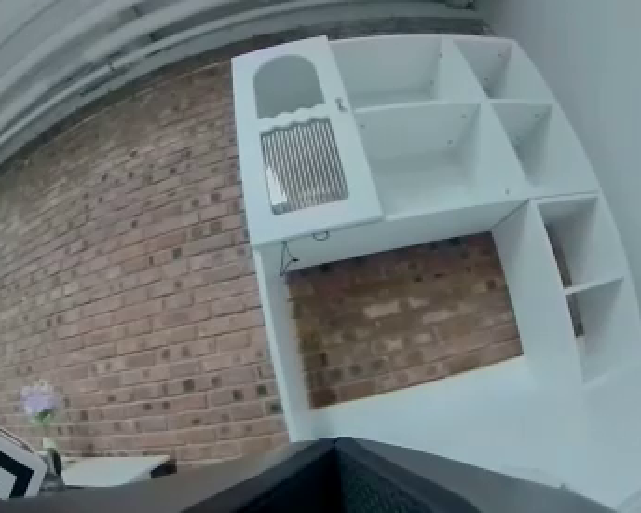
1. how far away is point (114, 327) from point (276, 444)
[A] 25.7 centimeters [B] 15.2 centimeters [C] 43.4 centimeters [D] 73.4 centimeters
[D]
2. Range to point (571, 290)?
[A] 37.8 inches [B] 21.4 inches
[B]
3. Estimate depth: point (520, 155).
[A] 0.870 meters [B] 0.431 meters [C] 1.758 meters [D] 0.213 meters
[A]
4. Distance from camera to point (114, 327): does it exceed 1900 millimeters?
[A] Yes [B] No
[B]
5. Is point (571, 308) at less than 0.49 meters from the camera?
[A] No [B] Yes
[A]
